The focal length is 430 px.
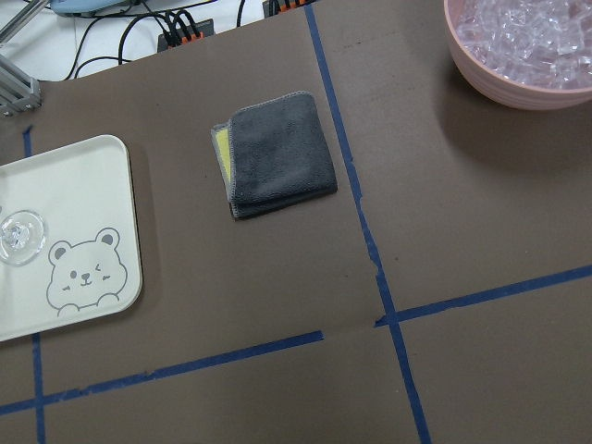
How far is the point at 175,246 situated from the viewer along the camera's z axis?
0.49m

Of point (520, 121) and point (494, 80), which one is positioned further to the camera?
point (520, 121)

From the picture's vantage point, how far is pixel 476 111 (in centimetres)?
47.1

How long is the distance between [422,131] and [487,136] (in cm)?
6.9

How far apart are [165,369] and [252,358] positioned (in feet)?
0.32

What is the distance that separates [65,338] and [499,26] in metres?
0.58

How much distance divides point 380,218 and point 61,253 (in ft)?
1.24

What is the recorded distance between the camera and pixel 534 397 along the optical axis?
0.39m

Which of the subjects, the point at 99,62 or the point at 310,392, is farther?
the point at 99,62

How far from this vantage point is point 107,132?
0.55m

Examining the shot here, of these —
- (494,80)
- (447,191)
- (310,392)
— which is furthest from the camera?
(447,191)

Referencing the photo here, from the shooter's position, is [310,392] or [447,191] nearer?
[310,392]

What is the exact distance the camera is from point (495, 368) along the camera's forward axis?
0.40 metres

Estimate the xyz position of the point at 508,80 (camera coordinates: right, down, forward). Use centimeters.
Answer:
(18.9, -12.6, 38.2)

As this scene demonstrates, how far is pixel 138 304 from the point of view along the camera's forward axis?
48.0 centimetres

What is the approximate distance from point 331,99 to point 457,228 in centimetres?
20.7

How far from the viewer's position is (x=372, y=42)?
51.8cm

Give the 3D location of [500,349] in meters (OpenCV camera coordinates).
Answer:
(0.193, 0.122, 0.404)

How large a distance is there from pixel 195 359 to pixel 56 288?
0.634ft

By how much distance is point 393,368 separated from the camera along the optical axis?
1.365 feet

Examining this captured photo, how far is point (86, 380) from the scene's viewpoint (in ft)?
1.53

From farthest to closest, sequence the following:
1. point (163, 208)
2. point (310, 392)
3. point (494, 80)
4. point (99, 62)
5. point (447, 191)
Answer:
point (99, 62) → point (163, 208) → point (447, 191) → point (310, 392) → point (494, 80)

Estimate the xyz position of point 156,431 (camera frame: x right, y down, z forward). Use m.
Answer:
(-0.144, 0.217, 0.439)
